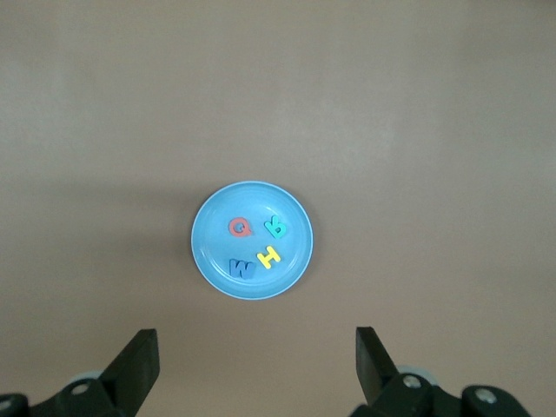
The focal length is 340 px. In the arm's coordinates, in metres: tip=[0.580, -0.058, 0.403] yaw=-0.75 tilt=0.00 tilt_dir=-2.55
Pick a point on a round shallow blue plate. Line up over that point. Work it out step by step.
Round shallow blue plate: at (252, 234)
Where the gripper would land: (271, 217)
Offset right in the image ≈ -0.031 m
Offset up in the image ≈ -0.028 m
Image right, in the arm's axes = (cos(yaw), sin(yaw)) = (cos(-0.75), sin(-0.75)) = (0.732, -0.682)
Image up, in the arm's axes = (-sin(yaw), cos(yaw)) = (0.682, 0.732)
Move = offset right × image right + offset up × image up = -0.031 × (0.732, -0.682) + (-0.028) × (0.682, 0.732) = (-0.042, 0.001) m
Goal = tip + move = (0.580, -0.058) + (-0.042, 0.001) = (0.538, -0.057) m
Length of the move = √((-0.042)² + 0.001²) = 0.042 m
Lined up to begin with (within 0.02 m)? 0.042 ≥ 0.02, so no
